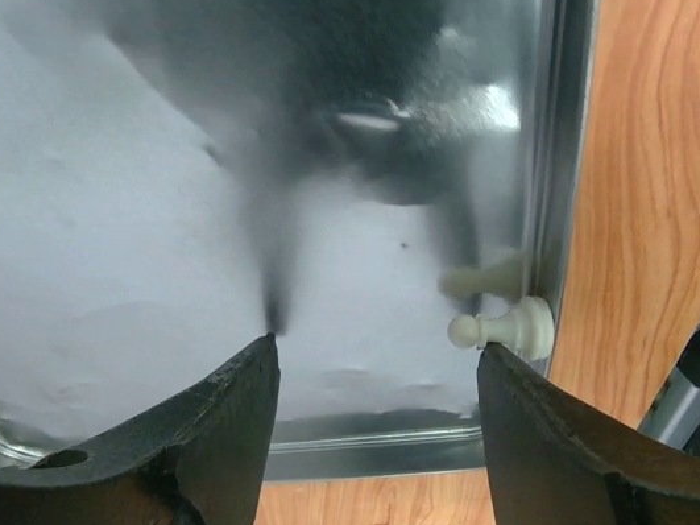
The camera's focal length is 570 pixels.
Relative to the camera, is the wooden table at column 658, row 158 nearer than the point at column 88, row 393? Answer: yes
